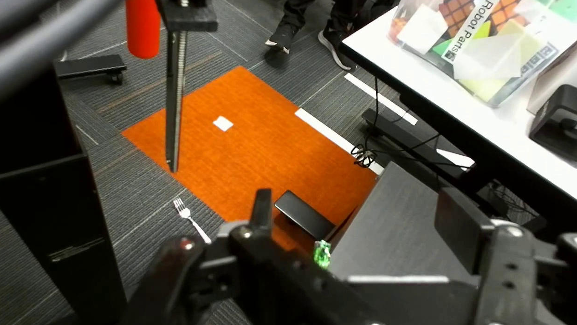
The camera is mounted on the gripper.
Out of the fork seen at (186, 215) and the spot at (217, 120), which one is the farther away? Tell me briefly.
Looks like the spot at (217, 120).
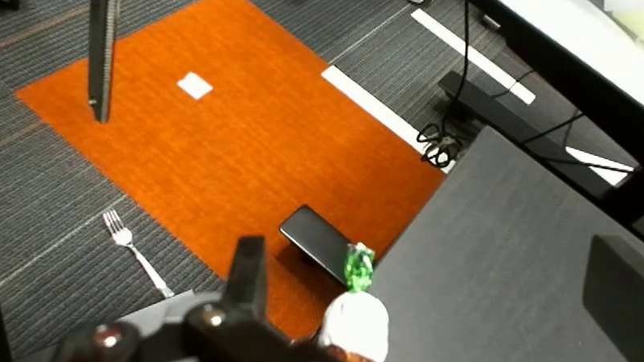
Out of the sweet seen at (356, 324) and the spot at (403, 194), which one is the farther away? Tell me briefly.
Looks like the spot at (403, 194).
